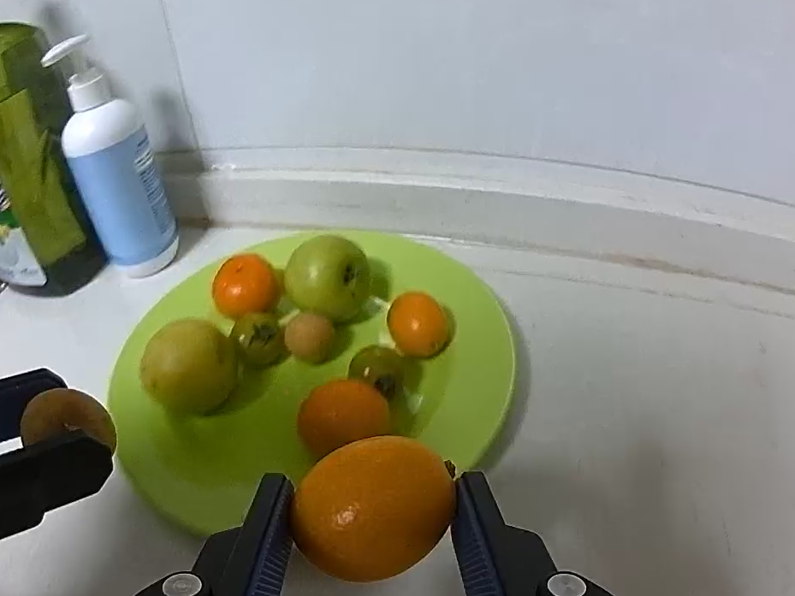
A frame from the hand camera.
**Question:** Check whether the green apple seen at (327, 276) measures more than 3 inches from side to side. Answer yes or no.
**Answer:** No.

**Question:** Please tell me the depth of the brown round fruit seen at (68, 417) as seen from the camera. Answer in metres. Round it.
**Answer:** About 0.12 metres.

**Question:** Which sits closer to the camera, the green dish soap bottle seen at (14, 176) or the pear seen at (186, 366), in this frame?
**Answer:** The pear.

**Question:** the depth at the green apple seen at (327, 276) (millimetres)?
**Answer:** About 280 millimetres.

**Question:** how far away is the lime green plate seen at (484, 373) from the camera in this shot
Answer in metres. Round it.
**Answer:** About 0.25 metres.

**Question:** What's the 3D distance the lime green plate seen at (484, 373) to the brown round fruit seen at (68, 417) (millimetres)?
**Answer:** About 190 millimetres.

